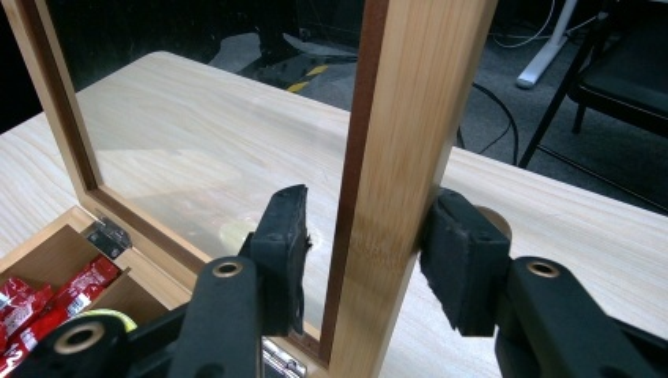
Estimate how far the spot at pixel (561, 229) lies from the spot at pixel (445, 98) in the physical scene. (in cm) Tell me briefly. -> Roughly 27.3cm in a straight line.
From the camera, how far is the spot at pixel (629, 144) (cm)? Tell me briefly. -> Estimated at 122.1cm.
How far would I have to move to get from the spot at pixel (416, 59) to the spot at pixel (501, 51) in a straight line (cm)? Tell me briefly. -> About 191.0cm, straight-line.
Estimate how far from the lens the spot at pixel (561, 229) is. (in cm) Tell me briefly. -> 27.7cm or so.
How far is the spot at pixel (445, 98) from me, looking through this camera (cm)? Tell me briefly. -> Maybe 6.6cm.
